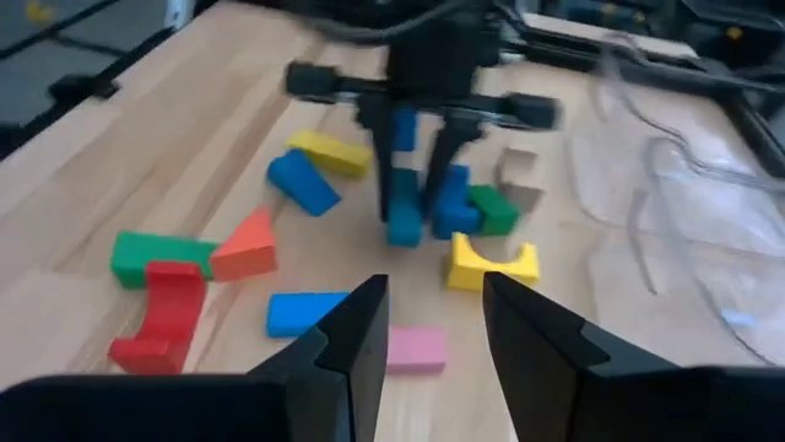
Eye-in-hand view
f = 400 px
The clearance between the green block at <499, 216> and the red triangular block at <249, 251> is 158 mm.
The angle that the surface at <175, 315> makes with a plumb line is 73°.
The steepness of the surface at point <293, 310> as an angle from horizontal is 3°.
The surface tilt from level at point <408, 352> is 1°.
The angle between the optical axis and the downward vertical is 42°.
